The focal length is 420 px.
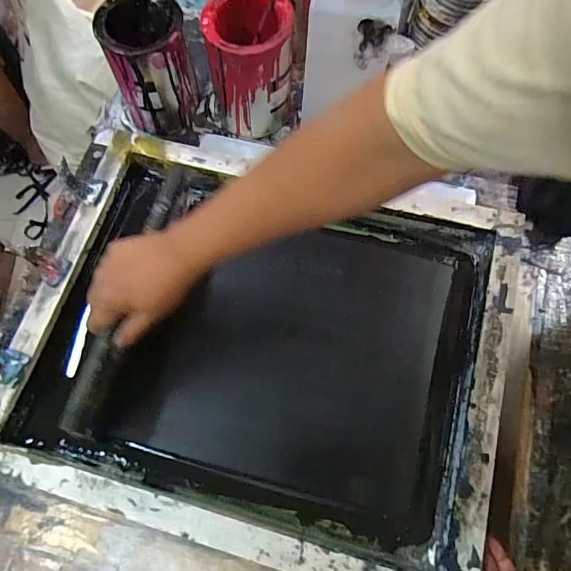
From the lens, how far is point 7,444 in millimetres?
459

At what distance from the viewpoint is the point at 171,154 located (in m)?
0.582

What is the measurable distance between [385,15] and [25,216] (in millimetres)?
1529

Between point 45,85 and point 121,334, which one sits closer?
point 121,334

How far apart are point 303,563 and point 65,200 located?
55.0 cm

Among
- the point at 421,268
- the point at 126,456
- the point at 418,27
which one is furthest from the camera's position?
the point at 418,27

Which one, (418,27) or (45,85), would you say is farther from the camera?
(45,85)

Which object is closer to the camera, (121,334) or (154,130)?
(121,334)

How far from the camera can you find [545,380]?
532 millimetres

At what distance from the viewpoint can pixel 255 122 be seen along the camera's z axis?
1.969ft

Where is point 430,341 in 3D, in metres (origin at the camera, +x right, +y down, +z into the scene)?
(0.188, 0.074, 0.554)

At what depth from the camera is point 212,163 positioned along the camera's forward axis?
573mm

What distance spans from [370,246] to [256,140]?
23.1 centimetres

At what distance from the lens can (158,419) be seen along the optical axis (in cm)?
50.2

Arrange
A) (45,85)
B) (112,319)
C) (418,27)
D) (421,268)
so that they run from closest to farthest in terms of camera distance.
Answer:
(112,319)
(421,268)
(418,27)
(45,85)

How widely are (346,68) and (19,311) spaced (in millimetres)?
510

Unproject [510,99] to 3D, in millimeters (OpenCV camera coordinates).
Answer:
(119, -98, 232)

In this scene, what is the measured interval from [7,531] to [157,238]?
375mm

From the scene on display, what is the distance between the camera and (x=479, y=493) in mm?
426

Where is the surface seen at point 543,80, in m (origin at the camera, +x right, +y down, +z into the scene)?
(0.126, -0.100, 0.214)

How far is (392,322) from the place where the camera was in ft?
1.858

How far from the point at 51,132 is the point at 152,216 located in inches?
39.08

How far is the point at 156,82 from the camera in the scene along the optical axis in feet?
1.854
